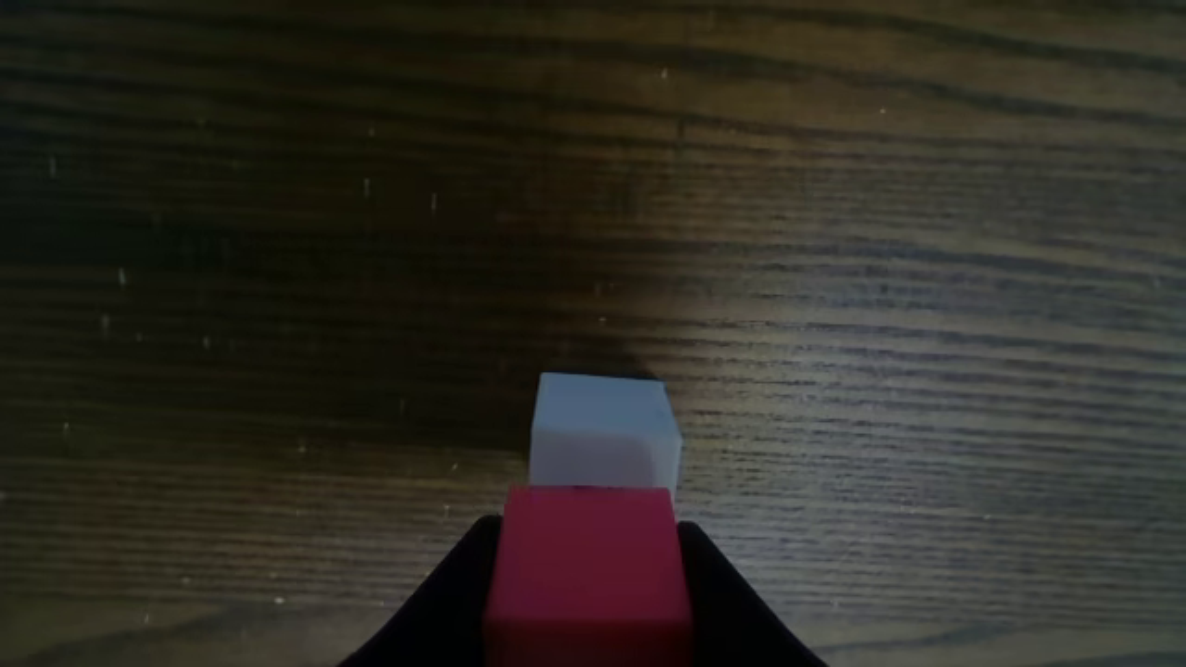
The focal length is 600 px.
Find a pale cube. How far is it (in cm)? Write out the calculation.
Location: (606, 430)
Edges: (532, 426), (680, 440)
Size in the image = sqrt((680 - 532)**2 + (440 - 426)**2) = 149 px
Actual size ~ 2.6 cm
Depth = focal length * actual size / size in the image = 600 * 2.6 / 149 = 10.5 cm
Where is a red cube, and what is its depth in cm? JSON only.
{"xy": [584, 575], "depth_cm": 7.9}
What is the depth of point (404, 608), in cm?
7.2
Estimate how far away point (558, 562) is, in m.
0.081
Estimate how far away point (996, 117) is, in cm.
11.3
